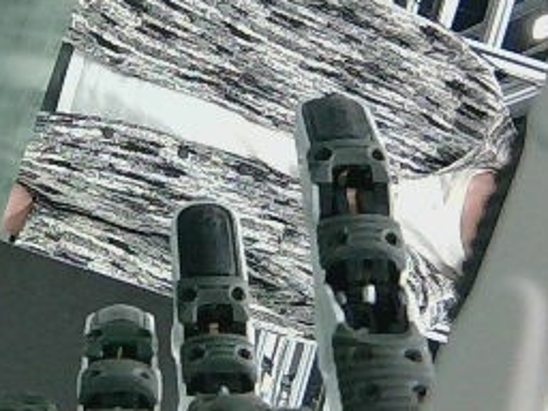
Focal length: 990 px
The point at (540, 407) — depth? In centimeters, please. 8.8cm
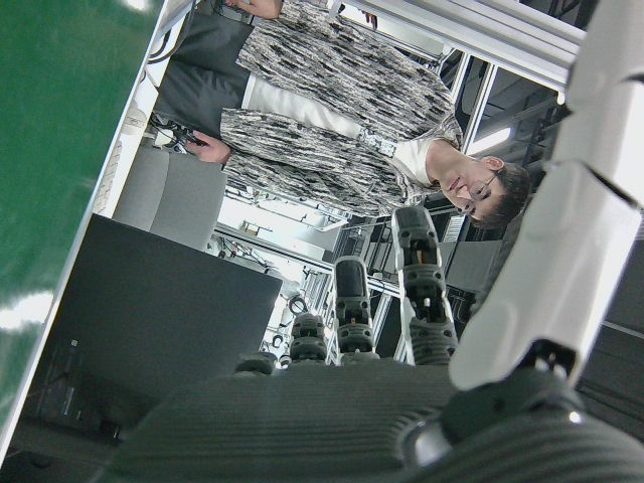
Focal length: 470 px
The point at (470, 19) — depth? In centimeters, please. 57.4cm
